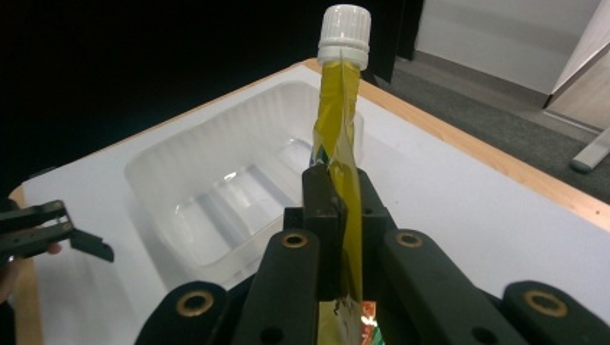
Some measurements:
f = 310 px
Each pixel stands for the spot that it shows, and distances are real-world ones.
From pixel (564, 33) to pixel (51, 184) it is 176 cm.
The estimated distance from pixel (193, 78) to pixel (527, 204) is 135 cm.
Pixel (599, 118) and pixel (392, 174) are 160 cm apart.
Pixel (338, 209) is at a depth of 8 cm.
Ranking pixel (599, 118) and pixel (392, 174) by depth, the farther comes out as pixel (599, 118).
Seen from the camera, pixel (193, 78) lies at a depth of 138 cm.
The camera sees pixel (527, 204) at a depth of 35 cm.
